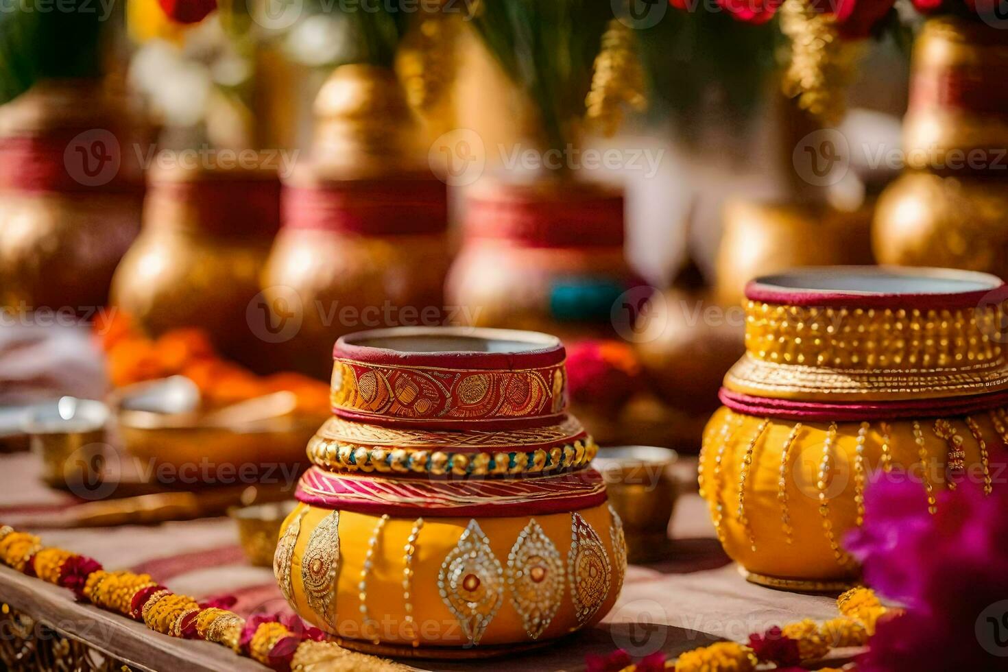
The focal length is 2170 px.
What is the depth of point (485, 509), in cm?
109.4
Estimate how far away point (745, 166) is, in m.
1.884
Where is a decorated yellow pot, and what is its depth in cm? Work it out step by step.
Position in the image: (450, 500)
Endpoints: (444, 328), (456, 654)
Size in pixels = sqrt((456 - 444)^2 + (654 - 328)^2) = 326 px
Physical size ≈ 16.7 cm
Depth = focal length * physical size / size in pixels = 2170 * 16.7 / 326 = 111.2 cm
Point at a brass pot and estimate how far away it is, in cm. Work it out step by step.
Position in the image: (203, 255)
Endpoints: (193, 326), (210, 160)
Size in pixels = sqrt((210 - 193)^2 + (326 - 160)^2) = 167 px
Physical size ≈ 13.6 cm
Depth = focal length * physical size / size in pixels = 2170 * 13.6 / 167 = 176.7 cm
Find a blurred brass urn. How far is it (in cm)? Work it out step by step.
Position in the image: (359, 225)
Endpoints: (326, 379), (383, 68)
Size in pixels = sqrt((383 - 326)^2 + (379 - 68)^2) = 316 px
Physical size ≈ 24.4 cm
Depth = focal length * physical size / size in pixels = 2170 * 24.4 / 316 = 167.6 cm
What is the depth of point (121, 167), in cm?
195.1
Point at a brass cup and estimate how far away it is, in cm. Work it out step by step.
Position in the image: (641, 496)
Endpoints: (631, 446), (653, 560)
Size in pixels = sqrt((653 - 631)^2 + (560 - 446)^2) = 116 px
Physical size ≈ 7.1 cm
Depth = focal length * physical size / size in pixels = 2170 * 7.1 / 116 = 132.8 cm
